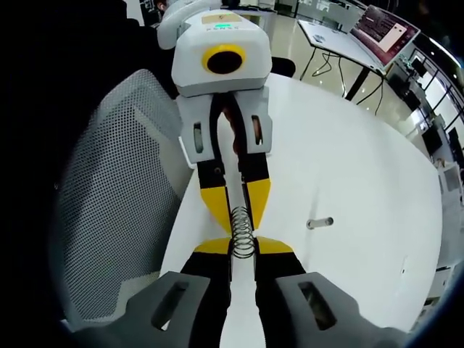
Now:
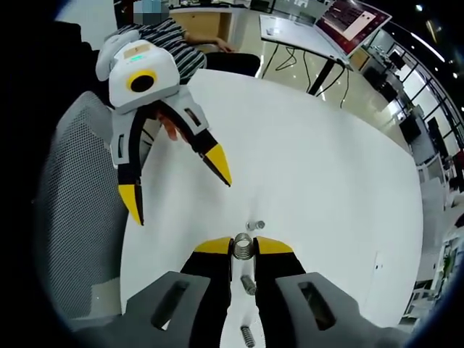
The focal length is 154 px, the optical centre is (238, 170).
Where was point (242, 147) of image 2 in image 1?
[301, 147]
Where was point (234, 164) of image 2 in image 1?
[295, 163]
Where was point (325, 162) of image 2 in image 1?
[369, 168]
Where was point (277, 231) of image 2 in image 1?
[331, 230]
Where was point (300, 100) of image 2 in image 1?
[342, 106]
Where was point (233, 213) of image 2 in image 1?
[295, 211]
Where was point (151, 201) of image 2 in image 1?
hidden
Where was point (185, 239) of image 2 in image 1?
hidden
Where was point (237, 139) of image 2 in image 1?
[296, 139]
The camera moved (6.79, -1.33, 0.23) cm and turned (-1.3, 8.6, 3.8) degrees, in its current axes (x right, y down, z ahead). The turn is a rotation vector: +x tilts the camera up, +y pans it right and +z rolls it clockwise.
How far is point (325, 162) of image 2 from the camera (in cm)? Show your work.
Match in image 1: (369, 168)
Lens distortion: too large to triangulate
Depth ≈ 30.7 cm
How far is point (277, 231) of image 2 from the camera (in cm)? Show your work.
Match in image 1: (331, 230)
Lens distortion: too large to triangulate
Depth ≈ 23.8 cm
